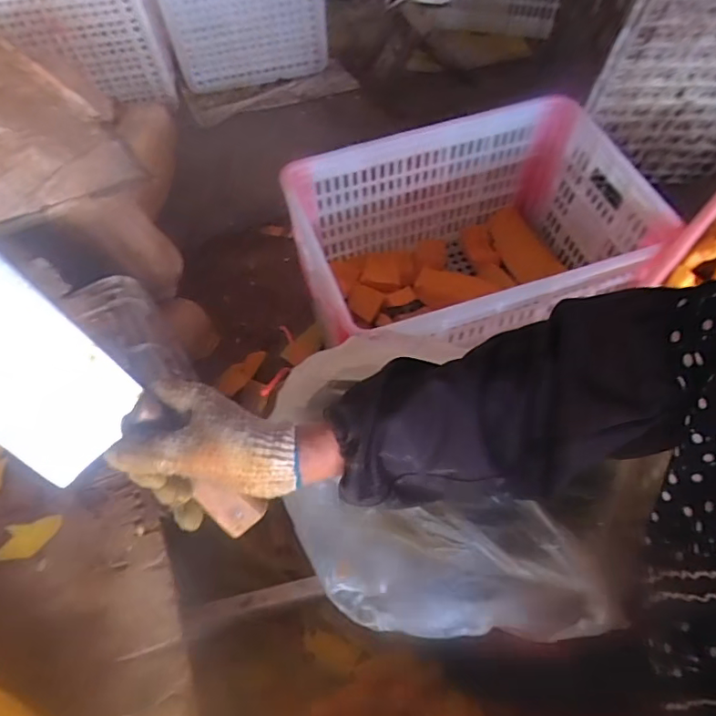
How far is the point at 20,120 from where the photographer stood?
0.797m

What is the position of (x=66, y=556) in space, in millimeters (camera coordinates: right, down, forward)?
(-280, 191, 531)

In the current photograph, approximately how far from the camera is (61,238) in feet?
2.716

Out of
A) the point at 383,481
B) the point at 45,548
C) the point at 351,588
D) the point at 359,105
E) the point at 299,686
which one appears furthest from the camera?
the point at 359,105

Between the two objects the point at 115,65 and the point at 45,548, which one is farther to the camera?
the point at 115,65

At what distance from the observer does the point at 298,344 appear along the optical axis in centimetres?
106.4

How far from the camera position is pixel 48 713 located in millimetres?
468

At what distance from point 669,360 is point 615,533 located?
0.154 metres

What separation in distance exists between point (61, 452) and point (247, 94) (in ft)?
4.146

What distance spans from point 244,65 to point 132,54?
28.7cm

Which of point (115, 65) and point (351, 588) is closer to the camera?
point (351, 588)

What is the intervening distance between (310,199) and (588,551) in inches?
28.99

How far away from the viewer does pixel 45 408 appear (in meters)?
0.371

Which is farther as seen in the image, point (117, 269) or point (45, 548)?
point (117, 269)

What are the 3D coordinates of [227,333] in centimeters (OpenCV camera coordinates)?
(-24.7, -4.6, 104.2)

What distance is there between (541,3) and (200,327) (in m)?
1.365

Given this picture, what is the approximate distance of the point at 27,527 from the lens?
0.540m

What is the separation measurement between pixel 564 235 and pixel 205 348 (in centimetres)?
73.9

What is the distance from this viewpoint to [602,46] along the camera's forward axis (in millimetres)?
1032

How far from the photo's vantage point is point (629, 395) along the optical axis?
0.325 meters

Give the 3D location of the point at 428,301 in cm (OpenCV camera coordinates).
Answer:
(13.4, -10.7, 105.0)

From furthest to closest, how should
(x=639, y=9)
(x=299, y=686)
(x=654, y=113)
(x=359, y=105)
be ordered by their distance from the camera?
1. (x=359, y=105)
2. (x=654, y=113)
3. (x=639, y=9)
4. (x=299, y=686)

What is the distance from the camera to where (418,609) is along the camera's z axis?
46.3 cm
